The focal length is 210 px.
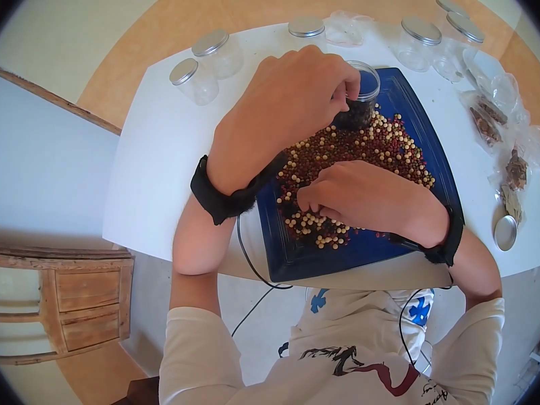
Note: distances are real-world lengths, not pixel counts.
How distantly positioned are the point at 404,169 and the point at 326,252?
16.9 centimetres

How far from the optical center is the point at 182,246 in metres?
0.25

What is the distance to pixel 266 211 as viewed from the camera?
0.30 meters

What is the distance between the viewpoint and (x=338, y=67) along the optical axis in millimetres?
128

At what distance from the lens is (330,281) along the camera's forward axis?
10.65 inches

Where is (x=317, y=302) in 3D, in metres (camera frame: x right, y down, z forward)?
(0.107, 0.227, 0.424)

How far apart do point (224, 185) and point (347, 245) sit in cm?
19.3

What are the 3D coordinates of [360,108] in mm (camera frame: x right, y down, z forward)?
(134, -138, 263)

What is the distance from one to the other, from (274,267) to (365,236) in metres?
0.14

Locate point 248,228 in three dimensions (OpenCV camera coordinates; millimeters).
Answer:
(-35, 42, 333)

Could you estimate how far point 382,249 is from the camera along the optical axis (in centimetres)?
24.8

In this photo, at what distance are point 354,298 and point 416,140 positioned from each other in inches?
13.44

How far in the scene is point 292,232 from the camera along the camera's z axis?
0.29 m

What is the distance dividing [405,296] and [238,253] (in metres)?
0.37

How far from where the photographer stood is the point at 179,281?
0.26 meters

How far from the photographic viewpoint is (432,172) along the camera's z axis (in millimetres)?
242

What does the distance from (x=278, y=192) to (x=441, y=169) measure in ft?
0.85

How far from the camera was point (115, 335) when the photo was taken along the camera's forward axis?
1096mm
